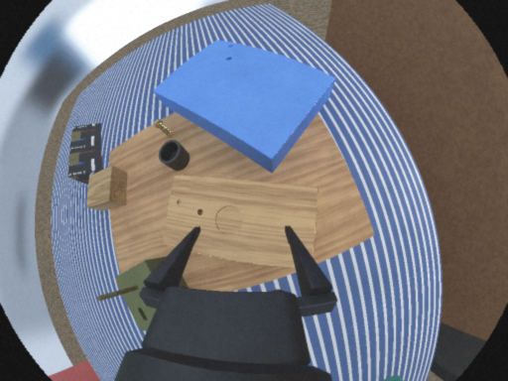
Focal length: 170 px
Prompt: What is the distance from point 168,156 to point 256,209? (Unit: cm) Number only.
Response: 13.5

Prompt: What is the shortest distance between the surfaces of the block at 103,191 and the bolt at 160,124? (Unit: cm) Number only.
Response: 8.0

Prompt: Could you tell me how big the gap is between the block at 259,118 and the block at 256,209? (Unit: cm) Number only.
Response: 2.0

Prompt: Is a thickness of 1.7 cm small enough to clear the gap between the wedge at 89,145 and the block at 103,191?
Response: yes

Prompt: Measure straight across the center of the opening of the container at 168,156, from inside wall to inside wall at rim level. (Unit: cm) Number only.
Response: 2.4

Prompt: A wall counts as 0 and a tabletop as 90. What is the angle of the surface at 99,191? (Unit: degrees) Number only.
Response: 90

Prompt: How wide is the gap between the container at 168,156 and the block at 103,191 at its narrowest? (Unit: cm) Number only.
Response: 8.2

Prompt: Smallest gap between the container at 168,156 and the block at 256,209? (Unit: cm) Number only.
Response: 2.2

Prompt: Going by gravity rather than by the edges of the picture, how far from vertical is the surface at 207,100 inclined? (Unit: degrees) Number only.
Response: 90

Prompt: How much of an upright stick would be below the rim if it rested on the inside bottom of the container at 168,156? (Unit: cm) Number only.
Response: 2.1

